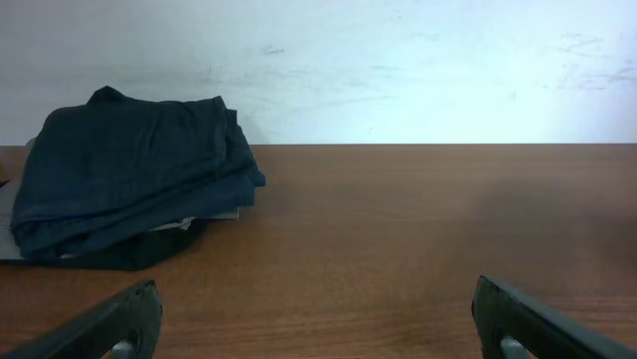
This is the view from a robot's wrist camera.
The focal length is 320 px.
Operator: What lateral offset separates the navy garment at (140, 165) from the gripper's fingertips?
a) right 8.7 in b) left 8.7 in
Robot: b)
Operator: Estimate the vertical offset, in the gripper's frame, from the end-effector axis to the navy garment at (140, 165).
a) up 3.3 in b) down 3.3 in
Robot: b)
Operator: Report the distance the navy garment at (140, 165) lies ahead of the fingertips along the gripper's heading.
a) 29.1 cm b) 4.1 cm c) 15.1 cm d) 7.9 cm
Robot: a)
